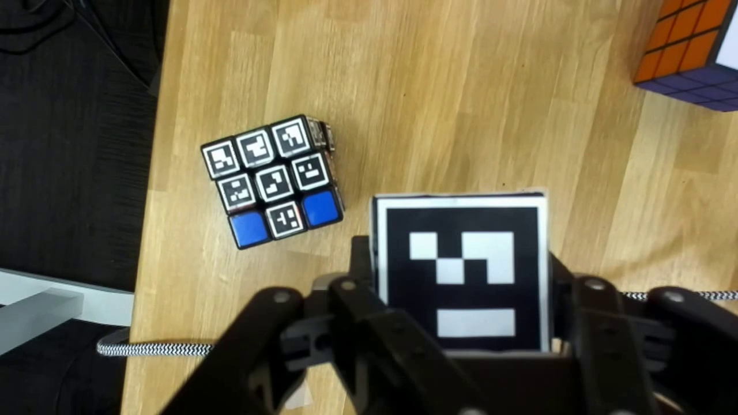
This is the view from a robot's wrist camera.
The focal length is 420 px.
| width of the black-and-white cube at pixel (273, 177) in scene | 1.6 cm |
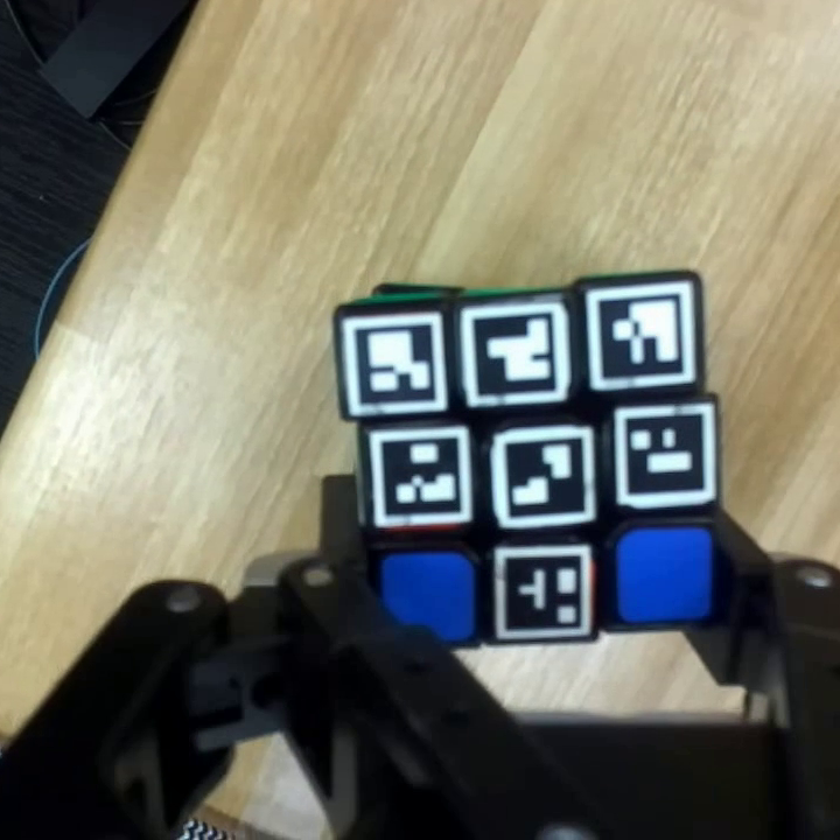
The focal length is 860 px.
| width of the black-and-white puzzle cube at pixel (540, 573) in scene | 1.5 cm |
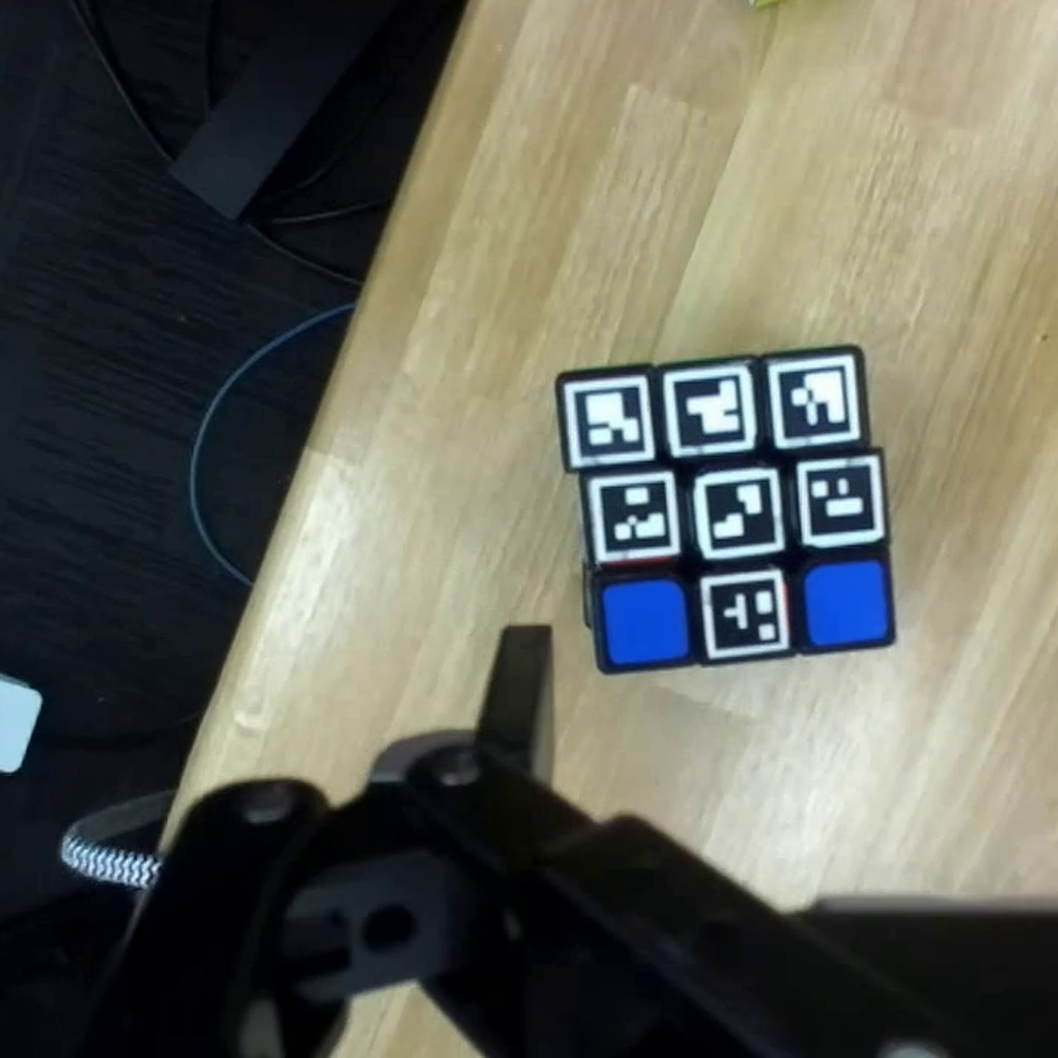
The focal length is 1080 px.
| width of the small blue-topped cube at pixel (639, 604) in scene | 1.8 cm |
